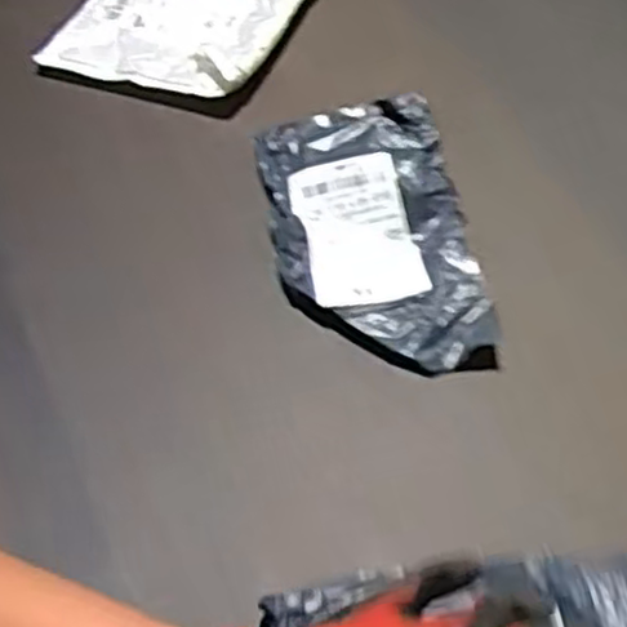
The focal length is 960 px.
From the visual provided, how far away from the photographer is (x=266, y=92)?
879 mm

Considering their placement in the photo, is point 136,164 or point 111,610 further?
point 136,164

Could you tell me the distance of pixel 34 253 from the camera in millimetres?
741

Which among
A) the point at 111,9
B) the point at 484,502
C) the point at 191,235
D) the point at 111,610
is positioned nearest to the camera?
the point at 111,610

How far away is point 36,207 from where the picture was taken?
0.758 metres

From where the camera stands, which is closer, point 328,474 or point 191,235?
point 328,474

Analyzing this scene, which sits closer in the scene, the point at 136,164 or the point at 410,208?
the point at 410,208

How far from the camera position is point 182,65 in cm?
75.7

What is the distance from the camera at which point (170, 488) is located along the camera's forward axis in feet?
2.130

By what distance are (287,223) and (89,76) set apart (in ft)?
0.741

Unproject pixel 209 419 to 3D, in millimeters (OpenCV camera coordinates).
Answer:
(-70, 72, 662)

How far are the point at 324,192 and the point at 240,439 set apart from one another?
18.1 centimetres

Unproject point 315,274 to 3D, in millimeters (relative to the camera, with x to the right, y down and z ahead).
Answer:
(1, -26, 637)

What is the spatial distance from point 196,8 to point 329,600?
0.513 m

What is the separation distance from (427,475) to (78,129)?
1.277ft

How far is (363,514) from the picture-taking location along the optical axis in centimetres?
62.2

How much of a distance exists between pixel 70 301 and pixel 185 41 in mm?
231

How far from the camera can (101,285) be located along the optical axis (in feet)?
2.382

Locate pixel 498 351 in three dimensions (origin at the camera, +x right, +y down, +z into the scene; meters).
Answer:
(0.117, 0.024, 0.603)

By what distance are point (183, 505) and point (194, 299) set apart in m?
0.146

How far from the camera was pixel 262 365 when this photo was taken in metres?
0.659

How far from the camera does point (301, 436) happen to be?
64.3cm

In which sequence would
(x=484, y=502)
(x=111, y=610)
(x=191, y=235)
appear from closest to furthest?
(x=111, y=610) → (x=484, y=502) → (x=191, y=235)
